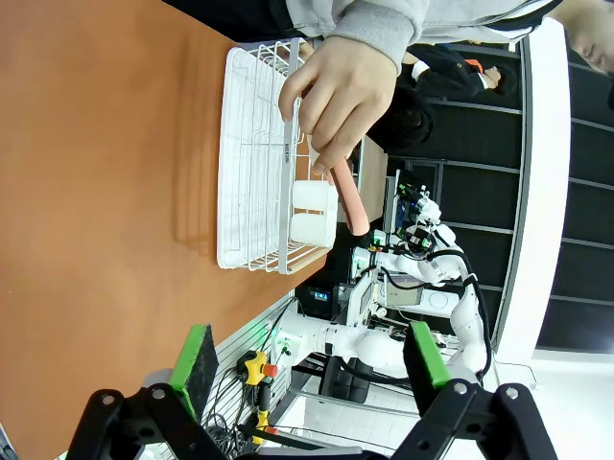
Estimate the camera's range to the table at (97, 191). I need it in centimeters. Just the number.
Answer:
36
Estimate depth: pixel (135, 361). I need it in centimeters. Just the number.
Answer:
44
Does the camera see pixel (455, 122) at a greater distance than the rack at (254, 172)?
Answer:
Yes
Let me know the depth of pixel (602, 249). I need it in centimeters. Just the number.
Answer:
366
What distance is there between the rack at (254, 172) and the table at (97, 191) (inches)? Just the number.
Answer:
16
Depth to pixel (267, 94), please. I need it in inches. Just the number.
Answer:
28
